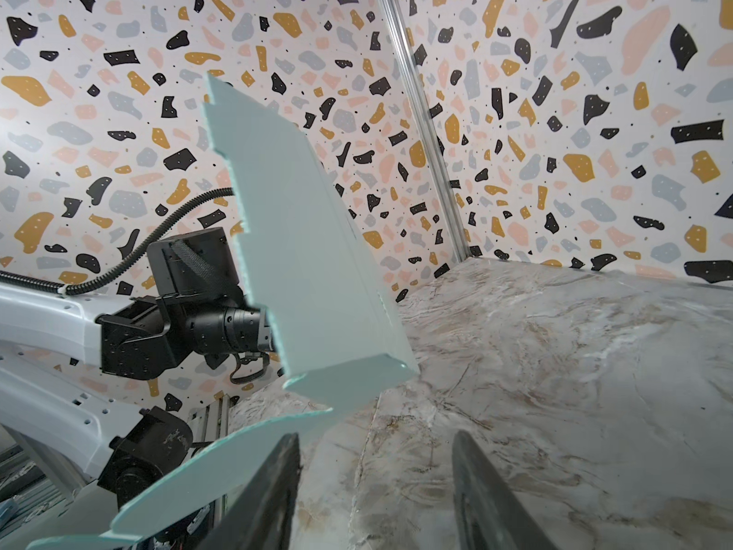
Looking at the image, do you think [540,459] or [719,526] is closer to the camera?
[719,526]

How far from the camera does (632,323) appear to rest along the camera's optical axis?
422 millimetres

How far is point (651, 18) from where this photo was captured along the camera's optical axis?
0.397m

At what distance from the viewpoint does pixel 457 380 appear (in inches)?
18.30

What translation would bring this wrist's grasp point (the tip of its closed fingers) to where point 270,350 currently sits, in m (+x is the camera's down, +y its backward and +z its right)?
(0.012, -0.175, -0.084)

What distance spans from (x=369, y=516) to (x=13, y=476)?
2.908ft

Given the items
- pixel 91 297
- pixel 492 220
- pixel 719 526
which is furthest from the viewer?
pixel 492 220

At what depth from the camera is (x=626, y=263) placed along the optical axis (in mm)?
549

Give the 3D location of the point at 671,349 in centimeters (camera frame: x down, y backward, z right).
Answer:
(8.4, -36.3, 37.0)

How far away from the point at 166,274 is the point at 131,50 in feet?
1.859

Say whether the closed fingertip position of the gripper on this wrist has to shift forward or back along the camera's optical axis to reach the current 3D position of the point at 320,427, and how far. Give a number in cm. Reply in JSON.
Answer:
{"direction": "forward", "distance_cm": 3.7}

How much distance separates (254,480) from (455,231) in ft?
2.923

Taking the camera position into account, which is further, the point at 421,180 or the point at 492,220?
the point at 421,180

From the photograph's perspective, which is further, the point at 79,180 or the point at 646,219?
the point at 79,180

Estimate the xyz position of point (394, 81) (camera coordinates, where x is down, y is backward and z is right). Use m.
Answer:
(-0.474, -0.801, 0.074)

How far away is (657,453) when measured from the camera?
277 millimetres

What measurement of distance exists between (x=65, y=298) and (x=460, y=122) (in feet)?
2.549

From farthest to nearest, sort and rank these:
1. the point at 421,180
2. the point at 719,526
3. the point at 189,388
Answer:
the point at 421,180, the point at 189,388, the point at 719,526

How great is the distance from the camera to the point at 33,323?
0.314m

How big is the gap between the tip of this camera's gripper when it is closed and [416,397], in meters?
0.401

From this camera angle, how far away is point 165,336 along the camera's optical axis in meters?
0.312

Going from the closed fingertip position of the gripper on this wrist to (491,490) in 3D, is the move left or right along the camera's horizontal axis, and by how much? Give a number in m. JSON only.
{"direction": "right", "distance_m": 0.026}

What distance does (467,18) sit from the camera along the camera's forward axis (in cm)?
62.1

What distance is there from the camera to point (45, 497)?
64.6 centimetres

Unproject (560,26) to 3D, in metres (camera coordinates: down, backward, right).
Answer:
(-0.379, -0.490, 0.317)

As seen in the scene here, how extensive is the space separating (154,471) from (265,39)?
775 mm

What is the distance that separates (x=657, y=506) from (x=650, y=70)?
0.503 meters
